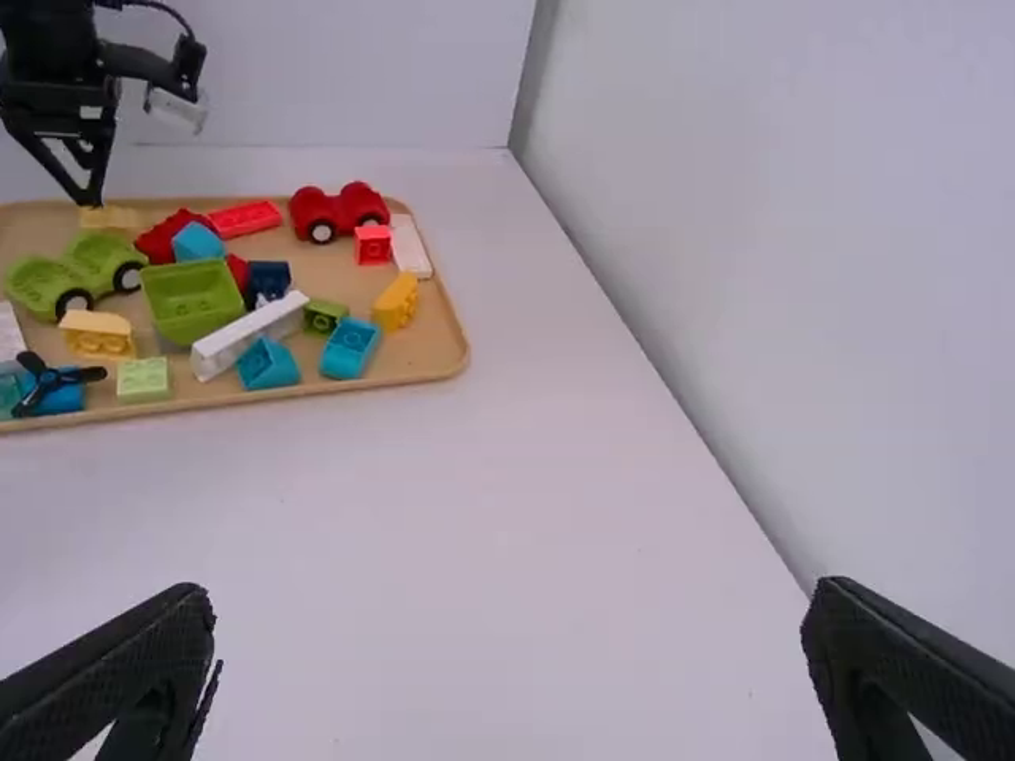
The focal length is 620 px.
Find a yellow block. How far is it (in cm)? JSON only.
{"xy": [392, 313], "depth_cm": 53.2}
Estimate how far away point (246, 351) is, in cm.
47.4
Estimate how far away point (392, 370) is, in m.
0.52
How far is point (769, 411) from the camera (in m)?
0.51
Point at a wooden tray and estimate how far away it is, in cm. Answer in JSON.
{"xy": [424, 352], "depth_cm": 54.4}
